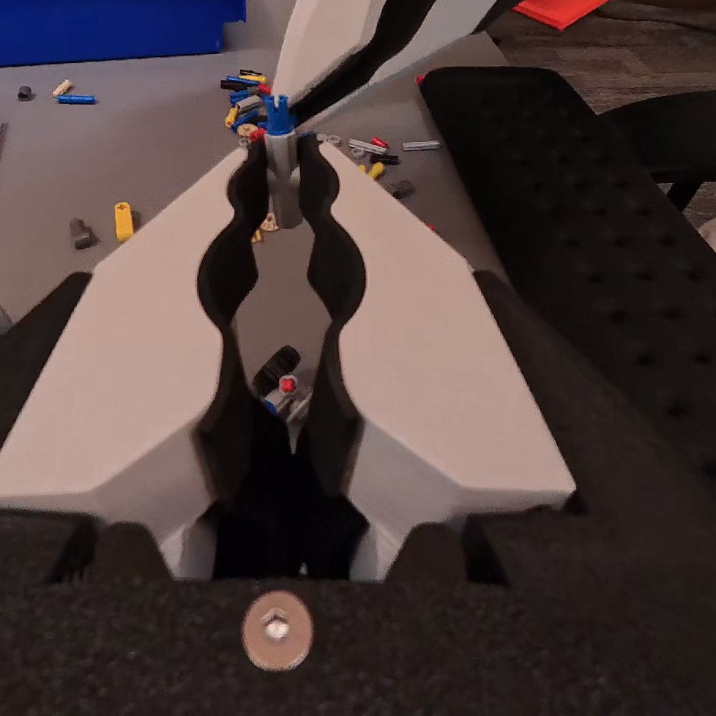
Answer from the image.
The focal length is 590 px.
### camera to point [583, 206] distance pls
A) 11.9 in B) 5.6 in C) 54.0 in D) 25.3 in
A)

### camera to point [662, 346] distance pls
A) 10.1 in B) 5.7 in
A)

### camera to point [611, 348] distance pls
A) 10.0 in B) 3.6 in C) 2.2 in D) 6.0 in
A)

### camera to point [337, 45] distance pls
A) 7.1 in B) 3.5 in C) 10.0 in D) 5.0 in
D)

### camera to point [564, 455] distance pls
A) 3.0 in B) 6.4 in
A)

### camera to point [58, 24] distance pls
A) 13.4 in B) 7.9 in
A)

